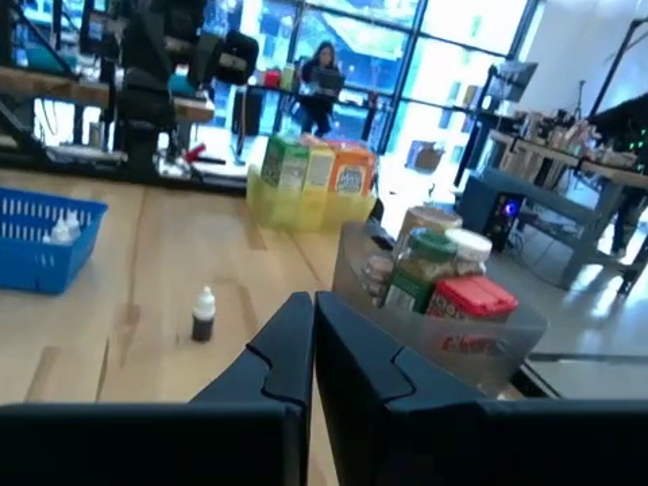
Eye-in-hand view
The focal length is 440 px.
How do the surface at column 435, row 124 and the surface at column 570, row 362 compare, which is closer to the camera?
the surface at column 570, row 362
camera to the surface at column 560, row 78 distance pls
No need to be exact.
13 feet
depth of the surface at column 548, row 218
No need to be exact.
12 feet
